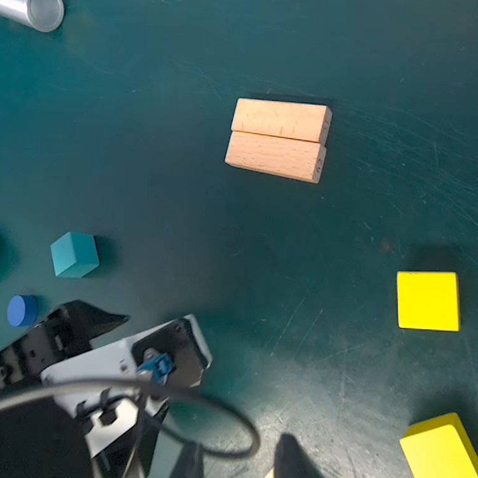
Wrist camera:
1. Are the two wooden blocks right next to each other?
Yes, the two wooden blocks are side by side.
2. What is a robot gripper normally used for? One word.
Grasping
3. will need to grip the teal cube at pixel (74, 255), how wide is it
Approximately 4.1 cm.
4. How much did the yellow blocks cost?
I can't tell what the yellow blocks cost from the photo.
